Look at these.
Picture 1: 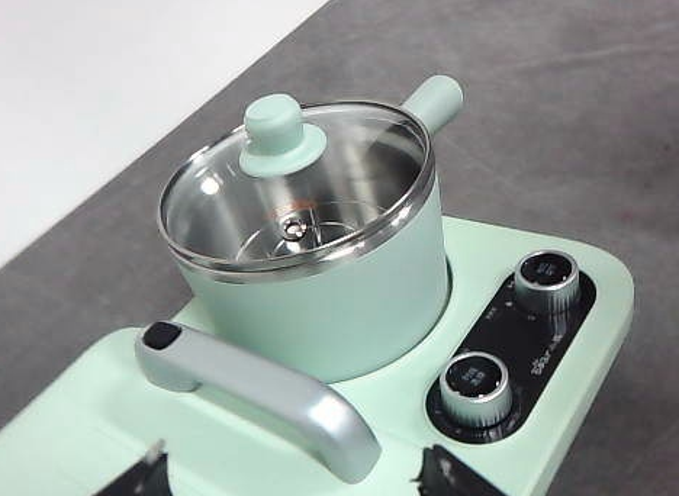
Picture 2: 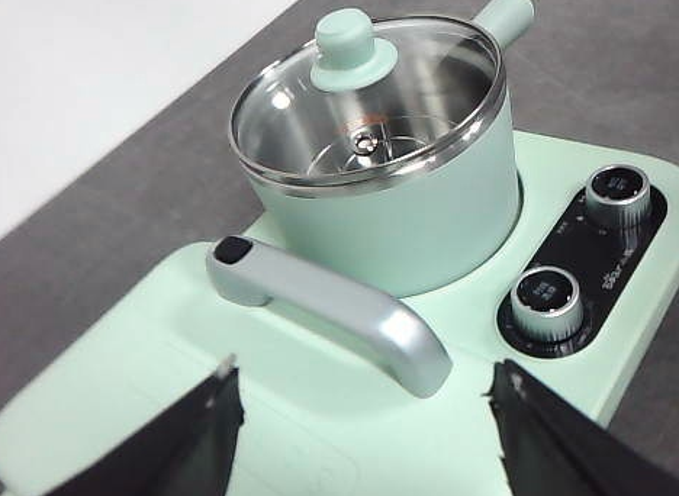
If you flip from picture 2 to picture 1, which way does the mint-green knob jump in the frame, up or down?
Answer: down
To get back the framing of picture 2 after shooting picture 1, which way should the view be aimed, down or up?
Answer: down
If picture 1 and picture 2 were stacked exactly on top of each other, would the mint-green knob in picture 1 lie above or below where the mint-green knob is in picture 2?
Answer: below
